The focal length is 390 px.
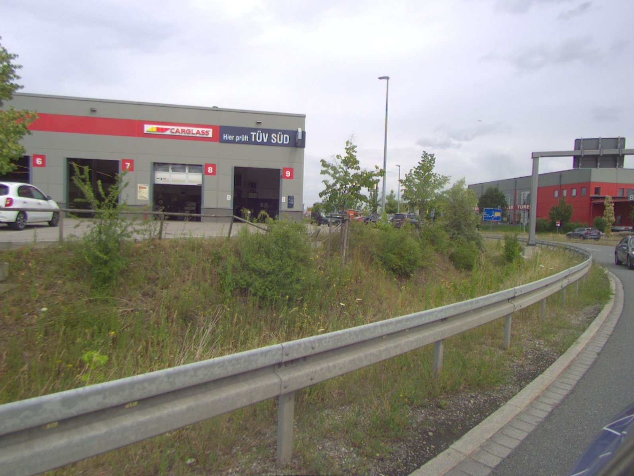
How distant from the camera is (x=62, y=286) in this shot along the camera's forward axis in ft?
25.6

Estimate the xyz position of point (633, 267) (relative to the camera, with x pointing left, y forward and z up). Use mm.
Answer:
(-13927, 18018, -1251)

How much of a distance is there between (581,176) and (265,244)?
82723mm

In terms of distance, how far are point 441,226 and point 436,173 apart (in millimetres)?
5654

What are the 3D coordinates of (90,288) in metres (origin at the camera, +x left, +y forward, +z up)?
(4.73, 8.03, -1.02)

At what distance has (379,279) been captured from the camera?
47.0 feet

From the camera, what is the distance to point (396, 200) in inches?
2152

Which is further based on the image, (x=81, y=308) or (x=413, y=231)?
(x=413, y=231)

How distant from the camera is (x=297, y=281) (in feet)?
37.6

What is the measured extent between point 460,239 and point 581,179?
67821 millimetres

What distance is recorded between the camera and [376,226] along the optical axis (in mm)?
17821

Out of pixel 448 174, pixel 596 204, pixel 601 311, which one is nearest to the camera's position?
pixel 601 311

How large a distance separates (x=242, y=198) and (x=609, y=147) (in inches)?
1109

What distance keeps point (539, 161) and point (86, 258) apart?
30.5 meters

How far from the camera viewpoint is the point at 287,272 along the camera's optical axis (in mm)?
11221

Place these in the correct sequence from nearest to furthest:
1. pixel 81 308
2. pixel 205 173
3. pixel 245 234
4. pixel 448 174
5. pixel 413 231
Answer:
pixel 81 308 < pixel 245 234 < pixel 413 231 < pixel 448 174 < pixel 205 173

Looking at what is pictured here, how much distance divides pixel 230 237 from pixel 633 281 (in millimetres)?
12868

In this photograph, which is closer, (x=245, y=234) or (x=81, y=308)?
(x=81, y=308)

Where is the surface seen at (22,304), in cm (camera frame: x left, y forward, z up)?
(556, 720, -120)

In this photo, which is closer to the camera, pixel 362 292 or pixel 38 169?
pixel 362 292

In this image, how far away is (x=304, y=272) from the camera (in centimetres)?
1056

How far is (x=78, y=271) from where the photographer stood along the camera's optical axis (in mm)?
8275

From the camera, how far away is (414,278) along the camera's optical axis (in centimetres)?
1761
